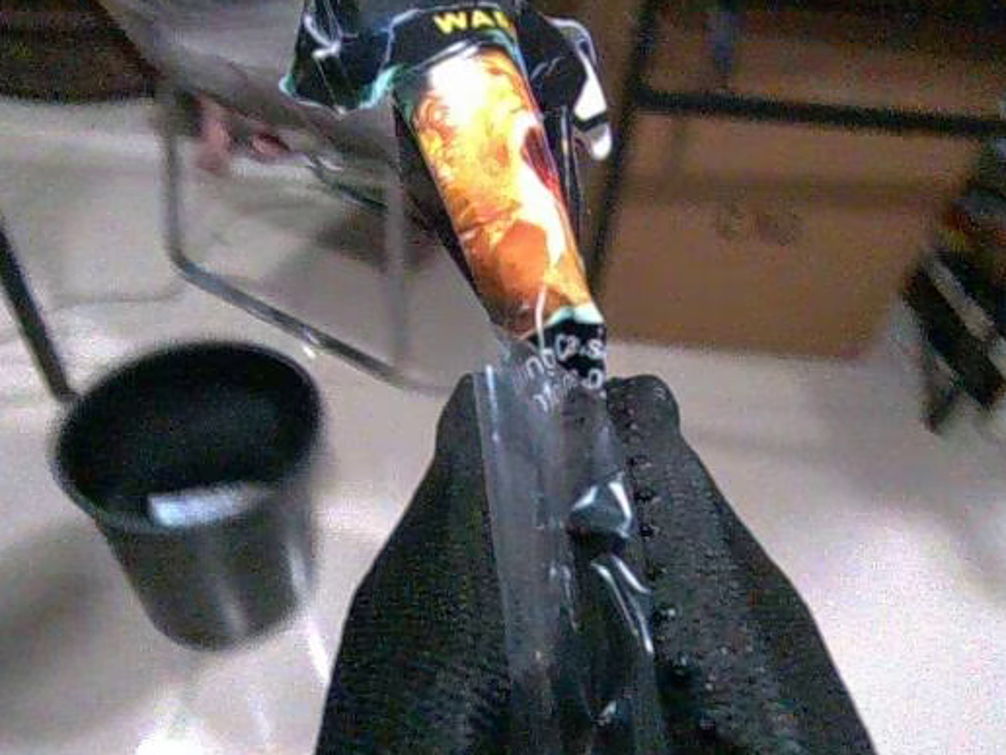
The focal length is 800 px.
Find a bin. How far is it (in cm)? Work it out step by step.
Location: (207, 473)
Opposite edges: (136, 358), (301, 605)
Span in pixels = √((301 - 136)² + (605 - 358)²) = 297 px
Physical span ≈ 31.6 cm
Distance = focal length × physical span / span in pixels = 800 × 31.6 / 297 = 85.1 cm
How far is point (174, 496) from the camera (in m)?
0.895
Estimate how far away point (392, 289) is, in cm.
104.5
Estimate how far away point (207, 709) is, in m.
0.804
